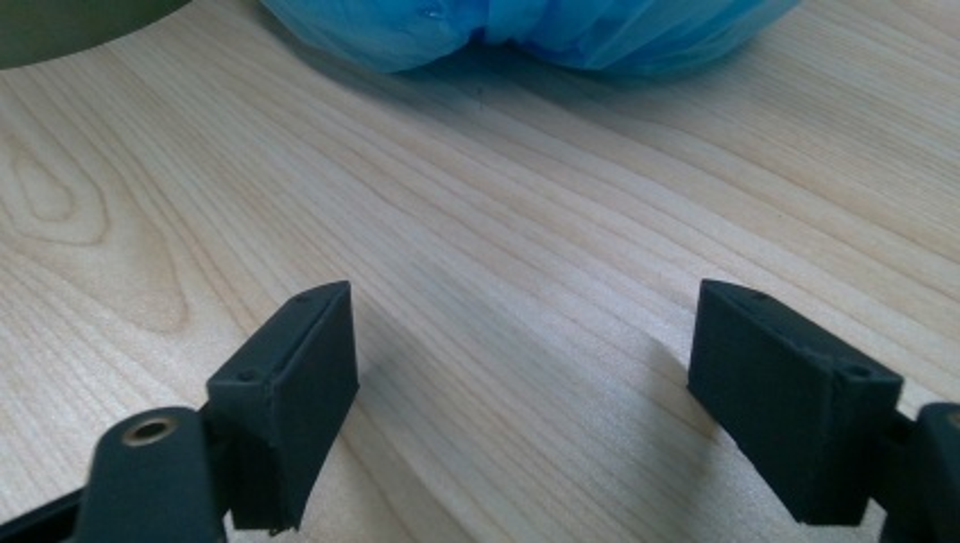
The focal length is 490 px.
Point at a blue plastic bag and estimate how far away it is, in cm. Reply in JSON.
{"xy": [626, 37], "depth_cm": 11.7}
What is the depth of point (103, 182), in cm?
13.3
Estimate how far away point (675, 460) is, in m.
0.097
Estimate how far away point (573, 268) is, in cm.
11.9
